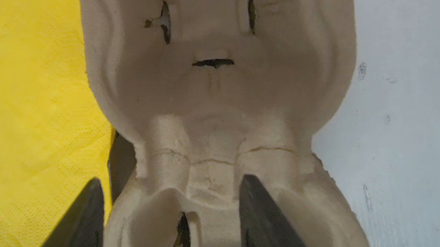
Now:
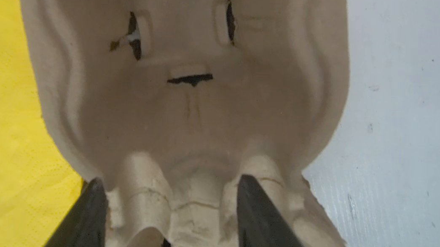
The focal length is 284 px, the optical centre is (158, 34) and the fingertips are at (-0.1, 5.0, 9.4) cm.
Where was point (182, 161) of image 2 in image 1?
[203, 120]
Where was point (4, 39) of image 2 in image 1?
[50, 13]
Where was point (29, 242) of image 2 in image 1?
[60, 199]
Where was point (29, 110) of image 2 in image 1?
[68, 77]
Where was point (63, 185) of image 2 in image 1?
[93, 147]
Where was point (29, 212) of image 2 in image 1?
[62, 171]
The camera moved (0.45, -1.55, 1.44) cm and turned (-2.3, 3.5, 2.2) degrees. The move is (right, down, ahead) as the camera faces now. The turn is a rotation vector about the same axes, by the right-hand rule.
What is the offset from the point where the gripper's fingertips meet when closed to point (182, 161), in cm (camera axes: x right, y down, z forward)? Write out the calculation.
Match in image 1: (203, 120)
Lens distortion: small
Corrected for the turn = (203, 120) rotated by (2.3, -3.5, -2.2) degrees = (188, 106)
Shift in y = 106 - 161 = -55 px
Pixels from centre = 106 - 34 = 72 px
Depth = (focal length × move down - pixels from centre × move ahead) / shift = (284 × (-1.55) - 72 × 1.44) / (-55) = (-440.2 - 103.68) / (-55) = -543.88 / (-55) = 9.9 cm
Right of the camera ≈ 0.8 cm
Down from the camera ≈ 4.1 cm
From the fingertips = (right, down, depth) - fingertips = (0.8, 4.1, 9.9) - (-0.1, 5.0, 9.4) = (0.9, -0.9, 0.5) cm
Would closing now pinch that exact spot? maybe
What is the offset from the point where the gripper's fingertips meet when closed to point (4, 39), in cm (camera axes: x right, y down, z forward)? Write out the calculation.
Match in image 1: (50, 13)
Lens distortion: small, but non-square pixels can throw off triangulation
Estimated depth ≈ 12.9 cm
Right of the camera = (x - centre x) × depth / focal length = (4 - 158) × 12.9 / 284 = -7.0 cm
Down from the camera = (y - centre y) × depth / focal length = (39 - 34) × 12.9 / 284 = 0.2 cm
From the fingertips = (right, down, depth) - fingertips = (-7.0, 0.2, 12.9) - (-0.1, 5.0, 9.4) = (-6.9, -4.8, 3.5) cm
Would closing now pinch that exact spot? no
